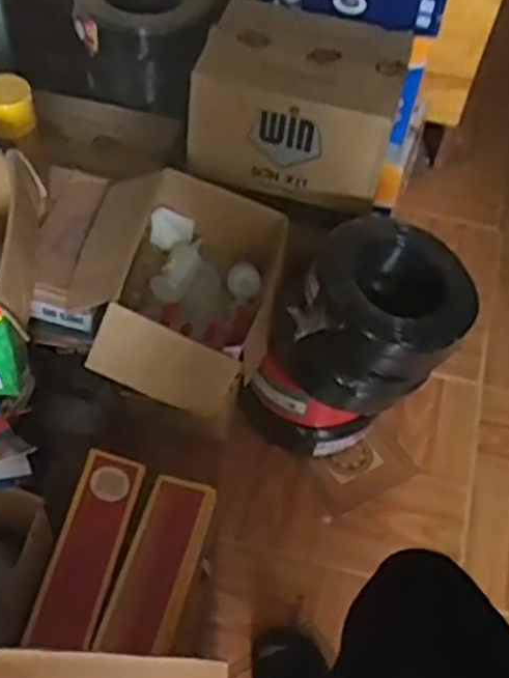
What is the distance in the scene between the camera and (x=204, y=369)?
105.7 centimetres

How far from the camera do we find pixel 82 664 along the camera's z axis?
2.353ft

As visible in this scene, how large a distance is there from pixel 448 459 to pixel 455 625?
2.283 ft

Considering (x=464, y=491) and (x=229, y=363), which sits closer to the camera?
(x=229, y=363)

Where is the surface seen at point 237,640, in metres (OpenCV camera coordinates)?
(-0.022, 0.408, 1.066)

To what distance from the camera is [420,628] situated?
0.625m

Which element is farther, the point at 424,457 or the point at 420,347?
the point at 424,457

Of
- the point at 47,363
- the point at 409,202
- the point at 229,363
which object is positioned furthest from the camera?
the point at 409,202

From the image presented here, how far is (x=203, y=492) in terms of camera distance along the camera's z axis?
1025mm

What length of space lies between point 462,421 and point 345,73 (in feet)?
1.902

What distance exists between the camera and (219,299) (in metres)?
1.197

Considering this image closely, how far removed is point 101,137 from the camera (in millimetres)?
1391

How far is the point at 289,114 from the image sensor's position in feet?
3.774

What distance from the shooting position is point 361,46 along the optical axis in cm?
118.0

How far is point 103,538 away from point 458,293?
57.5 cm

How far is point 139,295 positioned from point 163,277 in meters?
0.045

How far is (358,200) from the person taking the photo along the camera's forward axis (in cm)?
123.2

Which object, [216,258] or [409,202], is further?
[409,202]

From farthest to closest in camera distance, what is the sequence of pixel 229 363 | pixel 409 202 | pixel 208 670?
pixel 409 202, pixel 229 363, pixel 208 670

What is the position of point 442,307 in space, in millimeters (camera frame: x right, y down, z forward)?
(251, -40, 1101)

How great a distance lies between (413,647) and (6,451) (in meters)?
0.510

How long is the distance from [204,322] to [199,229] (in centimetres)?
14.7

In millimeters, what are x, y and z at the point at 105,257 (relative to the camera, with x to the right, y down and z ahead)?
(-200, -107, 1100)
